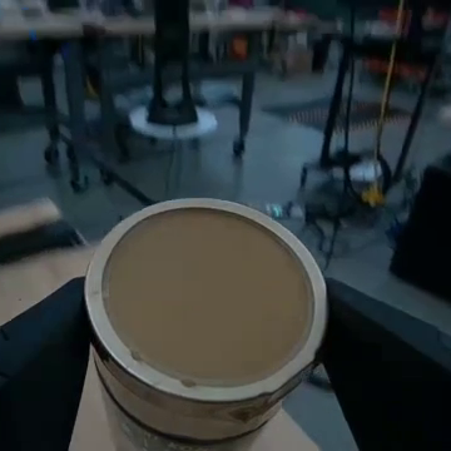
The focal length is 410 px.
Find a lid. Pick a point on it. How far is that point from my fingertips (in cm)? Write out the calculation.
Where the fingertips would meet: at (205, 296), depth ≈ 10.9 cm
Lid: at (207, 286), depth ≈ 10.0 cm
Forward = object depth - fingertip depth = 10.0 - 10.9 = -0.9 cm
Right of the fingertips ≈ 0.0 cm
Down from the fingertips ≈ -0.4 cm
Distance = √(forward² + right² + down²) = √((-0.9)² + 0.0² + (-0.4)²) = 1.0 cm
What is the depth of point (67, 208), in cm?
244.4
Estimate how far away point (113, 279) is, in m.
0.097
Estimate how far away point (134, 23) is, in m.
2.461
